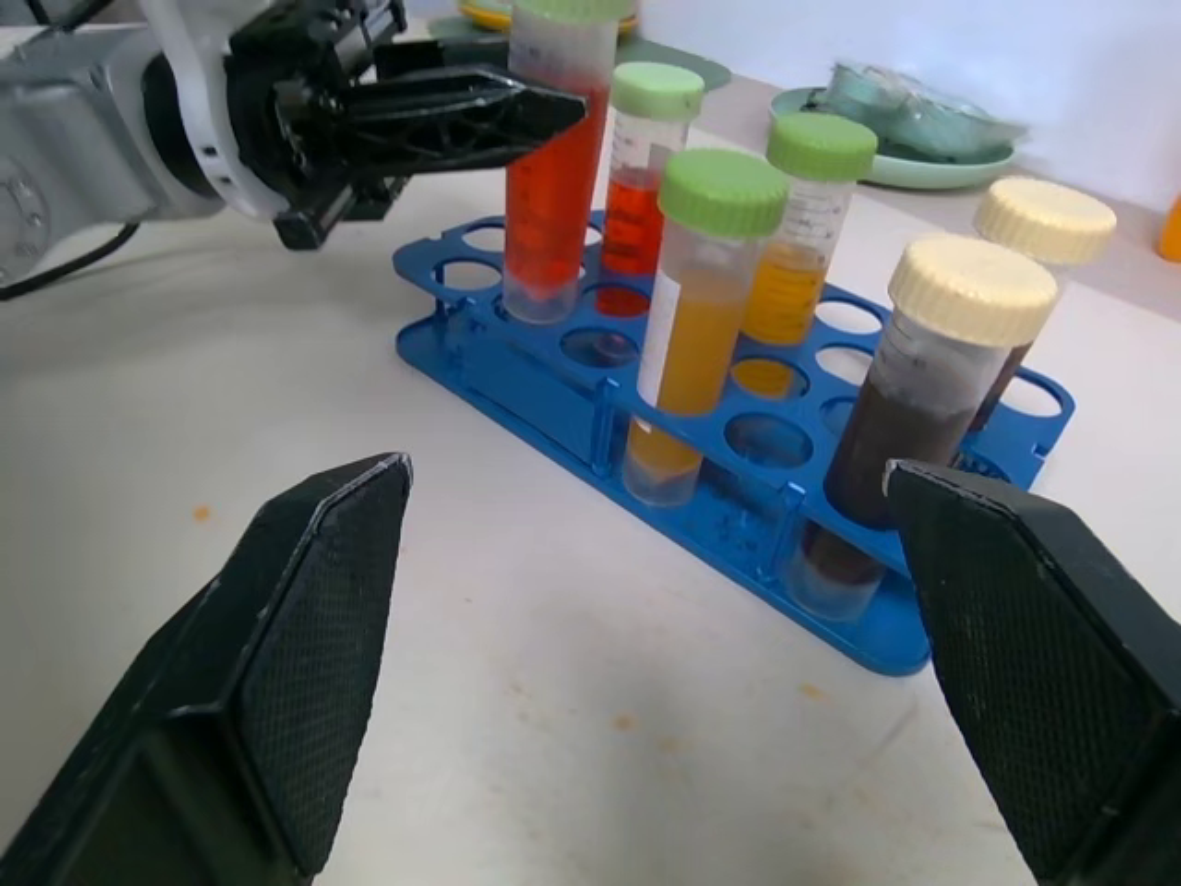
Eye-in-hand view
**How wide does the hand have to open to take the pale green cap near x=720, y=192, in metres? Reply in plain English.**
The real width of the pale green cap near x=720, y=192 is roughly 0.031 metres.

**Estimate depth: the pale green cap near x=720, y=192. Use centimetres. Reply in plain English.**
The depth of the pale green cap near x=720, y=192 is 18.0 centimetres.

